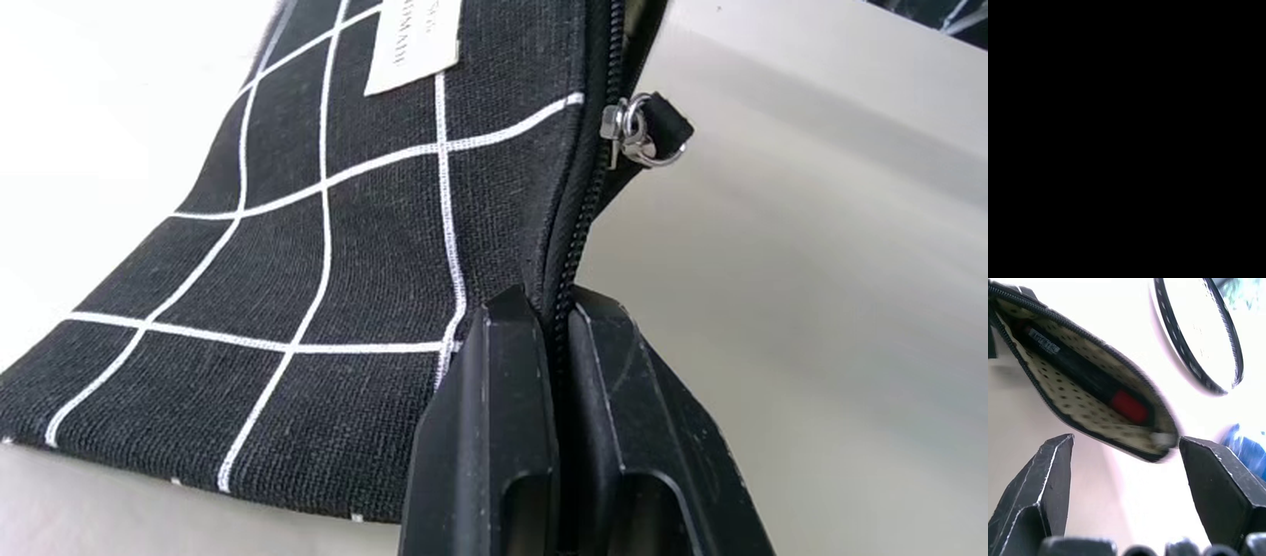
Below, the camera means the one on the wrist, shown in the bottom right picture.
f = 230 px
> I need to know which is nearer the camera, the spot at (1203, 383) or the red marker @ (1094, 388).
Looks like the red marker @ (1094, 388).
> Need to know the nearer one: the spot at (1202, 355) or the spot at (1078, 366).
That would be the spot at (1078, 366).
> What's nearer the camera in this picture, the spot at (1081, 367) or the spot at (1150, 300)?
the spot at (1081, 367)
> Range to the spot at (1212, 540)?
Estimated at 7.6 cm.
> I want to know how far the spot at (1076, 374) is from the camera.
16.7 cm from the camera.
> What is the true 3D distance from the red marker @ (1094, 388) to the spot at (1076, 374)?
I get 1.7 cm.
